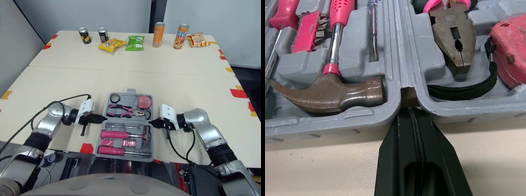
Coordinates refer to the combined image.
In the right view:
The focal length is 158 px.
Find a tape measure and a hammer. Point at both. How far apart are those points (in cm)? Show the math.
Tape measure: at (509, 53), depth ≈ 8.8 cm
Hammer: at (330, 96), depth ≈ 9.2 cm
Gap in the image plane ≈ 10.6 cm
Depth gap = 9.2 - 8.8 = 0.4 cm
Straight-line distance = √(gap in the image plane² + depth gap²) = √(10.6² + 0.4²) = 10.6 cm
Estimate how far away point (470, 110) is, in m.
0.078
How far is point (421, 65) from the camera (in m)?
0.094
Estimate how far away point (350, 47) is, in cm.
11.0
